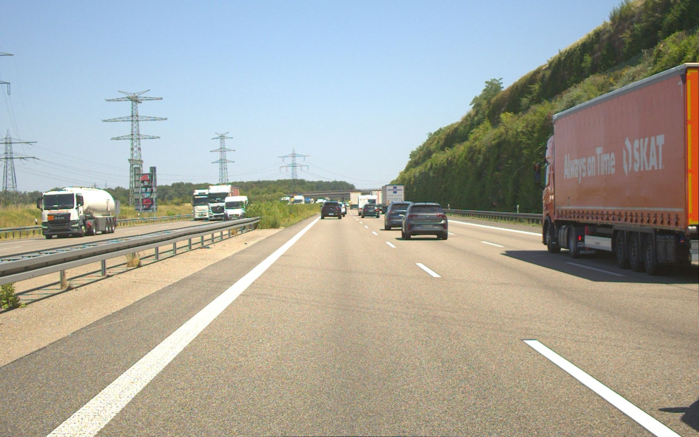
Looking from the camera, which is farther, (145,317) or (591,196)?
(591,196)

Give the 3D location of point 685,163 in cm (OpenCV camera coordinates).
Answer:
(637, -94, 2347)

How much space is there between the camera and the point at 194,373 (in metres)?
11.2

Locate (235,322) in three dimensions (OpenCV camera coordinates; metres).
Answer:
(-1.42, 1.36, 15.79)

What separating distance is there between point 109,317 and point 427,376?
659cm

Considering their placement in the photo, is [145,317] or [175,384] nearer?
[175,384]

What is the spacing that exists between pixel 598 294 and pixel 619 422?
39.3 feet

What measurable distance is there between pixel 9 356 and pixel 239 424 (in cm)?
448

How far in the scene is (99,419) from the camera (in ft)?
28.6

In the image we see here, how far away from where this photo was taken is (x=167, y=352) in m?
12.6

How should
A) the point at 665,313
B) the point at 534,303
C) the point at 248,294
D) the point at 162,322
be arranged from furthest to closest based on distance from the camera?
the point at 248,294 → the point at 534,303 → the point at 665,313 → the point at 162,322

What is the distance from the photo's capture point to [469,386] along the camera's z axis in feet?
34.1

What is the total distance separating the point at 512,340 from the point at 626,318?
3255mm

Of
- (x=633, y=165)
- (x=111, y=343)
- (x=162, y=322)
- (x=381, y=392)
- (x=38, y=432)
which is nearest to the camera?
(x=38, y=432)

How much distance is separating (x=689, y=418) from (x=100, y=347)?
21.2ft

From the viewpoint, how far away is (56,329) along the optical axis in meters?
14.9

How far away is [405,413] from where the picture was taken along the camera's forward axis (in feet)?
29.6

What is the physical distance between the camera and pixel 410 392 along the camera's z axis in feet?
33.0

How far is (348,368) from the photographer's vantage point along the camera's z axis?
11484 mm

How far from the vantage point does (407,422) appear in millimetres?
8668

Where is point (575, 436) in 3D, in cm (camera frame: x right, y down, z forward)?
(149, 144, 815)

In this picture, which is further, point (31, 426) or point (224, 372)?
point (224, 372)

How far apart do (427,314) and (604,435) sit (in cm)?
879
